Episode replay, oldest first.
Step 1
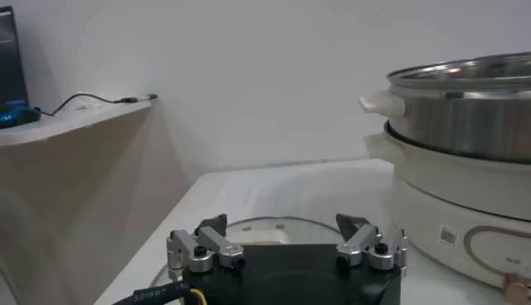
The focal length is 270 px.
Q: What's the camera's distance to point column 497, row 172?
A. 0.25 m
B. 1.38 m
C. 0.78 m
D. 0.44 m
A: A
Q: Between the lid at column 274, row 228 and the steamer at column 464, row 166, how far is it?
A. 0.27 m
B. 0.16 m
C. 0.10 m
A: A
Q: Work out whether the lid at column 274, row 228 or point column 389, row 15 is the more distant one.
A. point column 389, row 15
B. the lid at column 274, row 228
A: A
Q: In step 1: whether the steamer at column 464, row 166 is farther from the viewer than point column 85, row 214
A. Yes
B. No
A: B
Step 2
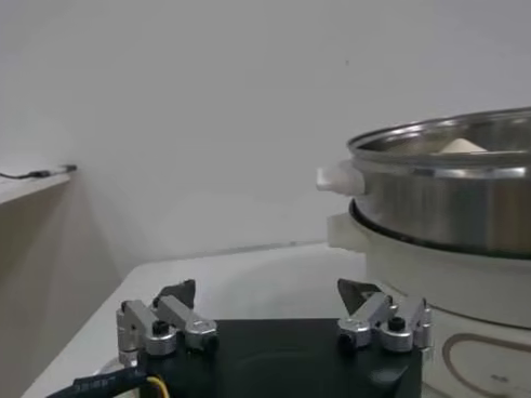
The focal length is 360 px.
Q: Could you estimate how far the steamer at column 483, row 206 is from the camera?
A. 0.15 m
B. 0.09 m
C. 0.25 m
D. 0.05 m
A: C
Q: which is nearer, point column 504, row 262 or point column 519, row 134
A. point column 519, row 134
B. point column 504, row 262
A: B
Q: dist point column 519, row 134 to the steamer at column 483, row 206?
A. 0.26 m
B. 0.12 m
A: A
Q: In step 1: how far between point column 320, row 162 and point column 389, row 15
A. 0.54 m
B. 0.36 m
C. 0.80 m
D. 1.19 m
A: B
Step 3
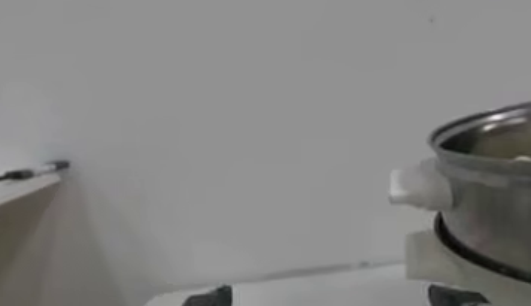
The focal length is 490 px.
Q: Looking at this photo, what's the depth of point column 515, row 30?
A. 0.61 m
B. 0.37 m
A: A
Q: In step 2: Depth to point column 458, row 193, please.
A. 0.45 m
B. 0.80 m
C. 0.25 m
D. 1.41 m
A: C
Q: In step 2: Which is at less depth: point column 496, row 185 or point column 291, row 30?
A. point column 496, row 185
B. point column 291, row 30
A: A
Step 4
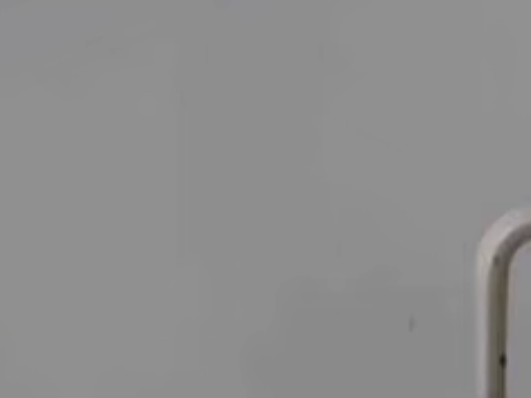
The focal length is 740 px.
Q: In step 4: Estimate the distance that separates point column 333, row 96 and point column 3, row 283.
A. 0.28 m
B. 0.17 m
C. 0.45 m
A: A
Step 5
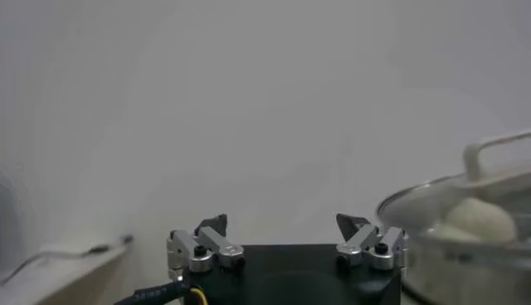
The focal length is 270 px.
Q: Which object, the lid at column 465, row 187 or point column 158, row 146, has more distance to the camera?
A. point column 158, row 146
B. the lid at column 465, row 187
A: A
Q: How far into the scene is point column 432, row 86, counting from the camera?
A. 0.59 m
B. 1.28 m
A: A
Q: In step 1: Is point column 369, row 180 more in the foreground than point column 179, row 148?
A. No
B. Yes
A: B
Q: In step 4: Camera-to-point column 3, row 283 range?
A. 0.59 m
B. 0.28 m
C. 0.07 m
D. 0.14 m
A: A
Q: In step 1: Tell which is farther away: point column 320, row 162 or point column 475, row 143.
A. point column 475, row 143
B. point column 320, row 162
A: B
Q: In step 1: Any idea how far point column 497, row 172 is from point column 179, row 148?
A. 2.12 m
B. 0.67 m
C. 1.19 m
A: B
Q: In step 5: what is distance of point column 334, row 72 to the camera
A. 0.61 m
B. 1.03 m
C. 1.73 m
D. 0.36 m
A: A
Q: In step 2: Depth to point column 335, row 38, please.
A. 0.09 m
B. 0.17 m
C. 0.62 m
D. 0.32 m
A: C
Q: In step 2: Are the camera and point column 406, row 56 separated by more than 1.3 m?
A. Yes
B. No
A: B
